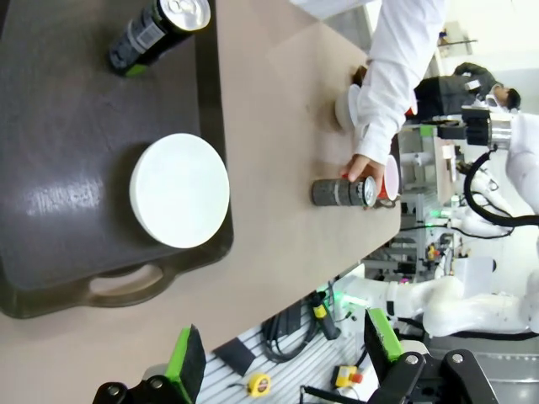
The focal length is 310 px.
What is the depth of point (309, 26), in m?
0.59
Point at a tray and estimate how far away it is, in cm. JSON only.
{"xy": [79, 124], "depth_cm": 25.0}
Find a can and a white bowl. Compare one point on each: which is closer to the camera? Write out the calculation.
Can: at (328, 193), depth ≈ 54.0 cm
White bowl: at (178, 187), depth ≈ 28.8 cm
Comparison: 28.8 < 54.0
Closer: white bowl
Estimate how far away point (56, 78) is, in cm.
22.5
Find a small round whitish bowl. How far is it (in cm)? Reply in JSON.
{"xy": [347, 101], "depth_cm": 60.6}
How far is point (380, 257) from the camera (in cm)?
290.6
